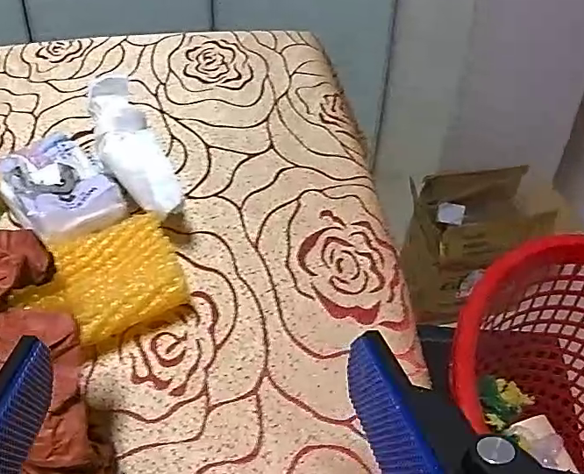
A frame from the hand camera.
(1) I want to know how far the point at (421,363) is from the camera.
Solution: approximately 9.0 in
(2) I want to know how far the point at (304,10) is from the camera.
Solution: approximately 39.7 in
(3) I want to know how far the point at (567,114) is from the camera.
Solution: approximately 38.8 in
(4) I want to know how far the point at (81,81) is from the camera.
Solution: approximately 15.3 in
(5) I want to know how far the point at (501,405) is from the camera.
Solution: approximately 10.3 in
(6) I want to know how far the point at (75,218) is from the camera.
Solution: approximately 9.9 in
